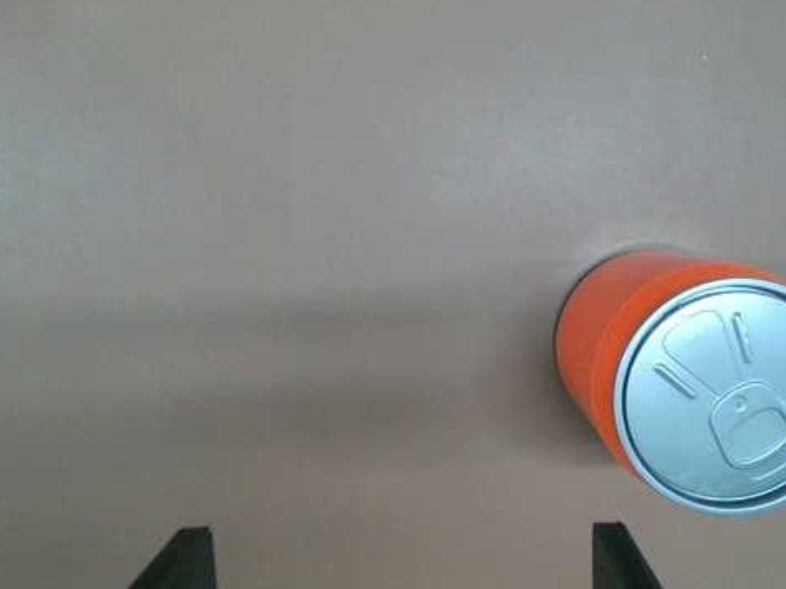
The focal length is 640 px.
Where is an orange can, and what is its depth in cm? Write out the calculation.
Position in the image: (713, 379)
Edges: (638, 474), (771, 274)
Size in pixels = √((771 − 638)² + (474 − 274)²) = 240 px
Physical size ≈ 16.3 cm
Depth = focal length × physical size / size in pixels = 640 × 16.3 / 240 = 43.5 cm
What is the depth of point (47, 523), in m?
0.670
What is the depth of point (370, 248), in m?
0.626
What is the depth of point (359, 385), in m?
0.643
